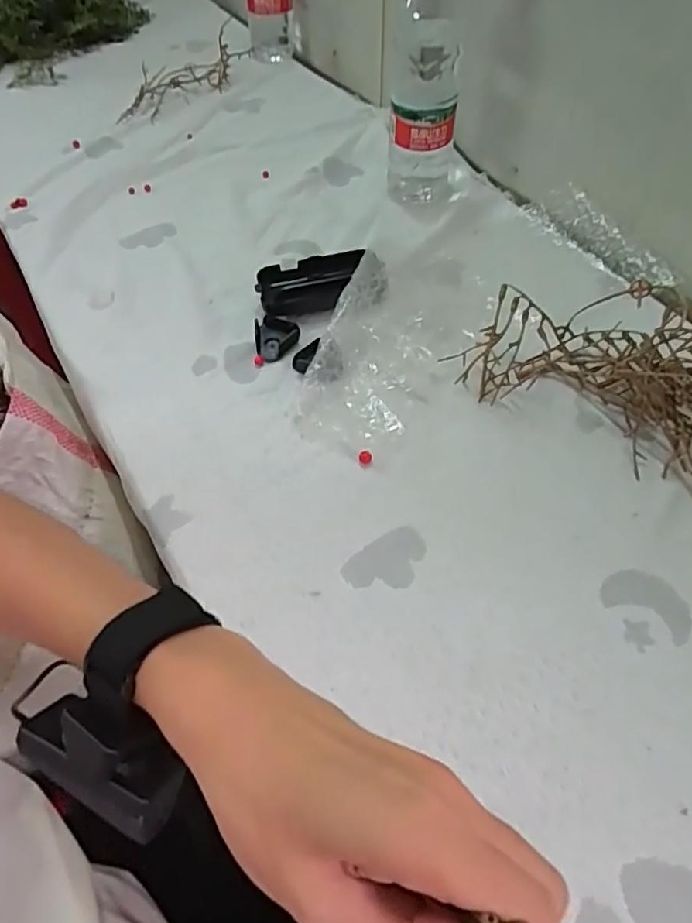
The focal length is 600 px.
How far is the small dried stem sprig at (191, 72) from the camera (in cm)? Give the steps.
Edges: (117, 121), (249, 49)
Real span ≈ 19.9 cm
Span in pixels = √((249 − 117)² + (121 − 49)²) = 150 px
Depth = focal length × real span / span in pixels = 600 × 19.9 / 150 = 79.6 cm
